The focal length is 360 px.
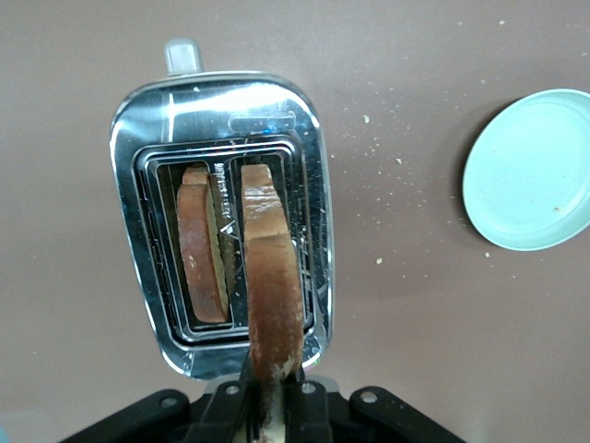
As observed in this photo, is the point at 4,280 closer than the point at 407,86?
No

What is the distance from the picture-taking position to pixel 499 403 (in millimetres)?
573

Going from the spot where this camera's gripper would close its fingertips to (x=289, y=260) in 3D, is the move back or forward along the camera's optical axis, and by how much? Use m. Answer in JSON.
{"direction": "back", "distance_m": 0.048}

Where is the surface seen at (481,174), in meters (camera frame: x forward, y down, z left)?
(0.442, -0.063, -0.229)

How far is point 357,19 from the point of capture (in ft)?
1.258

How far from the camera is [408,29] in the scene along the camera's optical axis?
0.390 m

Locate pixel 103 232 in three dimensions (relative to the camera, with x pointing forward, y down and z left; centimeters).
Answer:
(44.0, 0.8, 24.1)

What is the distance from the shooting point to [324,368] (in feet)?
1.733

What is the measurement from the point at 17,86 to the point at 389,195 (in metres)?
0.438

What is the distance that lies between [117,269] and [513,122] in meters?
0.522

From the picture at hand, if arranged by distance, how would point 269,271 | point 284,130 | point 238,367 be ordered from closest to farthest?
1. point 269,271
2. point 284,130
3. point 238,367

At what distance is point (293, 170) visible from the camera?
25.0 cm

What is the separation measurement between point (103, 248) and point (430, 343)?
0.472 m

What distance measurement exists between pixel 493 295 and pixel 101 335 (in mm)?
551

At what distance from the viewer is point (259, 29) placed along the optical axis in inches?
14.98

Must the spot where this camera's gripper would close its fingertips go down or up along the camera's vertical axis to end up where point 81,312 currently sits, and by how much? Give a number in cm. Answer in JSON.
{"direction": "down", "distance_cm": 5.4}

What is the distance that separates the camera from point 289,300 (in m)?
0.114

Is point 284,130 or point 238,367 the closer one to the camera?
point 284,130

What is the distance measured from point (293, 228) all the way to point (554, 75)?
15.11 inches

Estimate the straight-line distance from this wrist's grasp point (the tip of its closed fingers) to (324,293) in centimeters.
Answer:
12.6

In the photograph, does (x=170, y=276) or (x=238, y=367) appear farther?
(x=238, y=367)

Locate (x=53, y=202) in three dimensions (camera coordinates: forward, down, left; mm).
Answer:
(425, -27, 294)

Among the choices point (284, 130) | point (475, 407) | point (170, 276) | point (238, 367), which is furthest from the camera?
point (475, 407)

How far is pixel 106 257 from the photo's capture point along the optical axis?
17.75 inches

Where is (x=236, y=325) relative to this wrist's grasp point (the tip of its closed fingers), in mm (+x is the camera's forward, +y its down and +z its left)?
(123, 18, 39)

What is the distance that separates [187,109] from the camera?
232mm

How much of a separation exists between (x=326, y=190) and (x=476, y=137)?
10.80 inches
